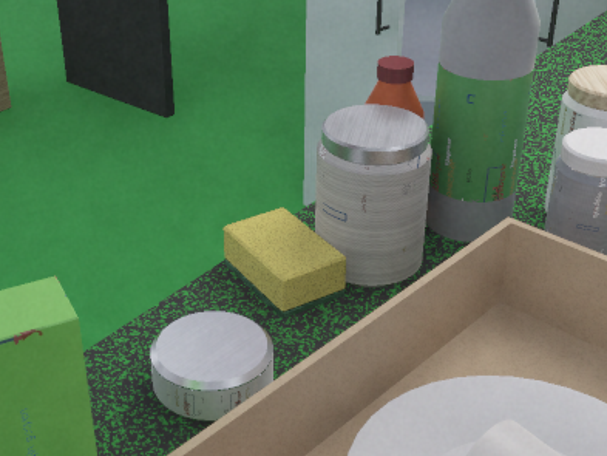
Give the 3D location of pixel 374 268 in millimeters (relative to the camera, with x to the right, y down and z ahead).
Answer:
(56, 32, 757)

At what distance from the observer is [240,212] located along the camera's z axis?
2.524m

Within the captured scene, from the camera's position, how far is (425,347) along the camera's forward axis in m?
0.684

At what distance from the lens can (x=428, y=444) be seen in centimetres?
61.0

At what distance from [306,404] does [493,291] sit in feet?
0.712

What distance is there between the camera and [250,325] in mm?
671

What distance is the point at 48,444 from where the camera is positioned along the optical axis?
47.2cm

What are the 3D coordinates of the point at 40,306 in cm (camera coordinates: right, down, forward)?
(-12.7, 3.8, 45.1)

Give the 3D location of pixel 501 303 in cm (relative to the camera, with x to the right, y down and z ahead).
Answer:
(15.3, 5.9, 75.3)

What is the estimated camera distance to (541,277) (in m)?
0.719

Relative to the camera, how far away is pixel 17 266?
7.508 feet

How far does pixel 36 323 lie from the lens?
440 mm

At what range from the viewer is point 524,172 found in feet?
3.099
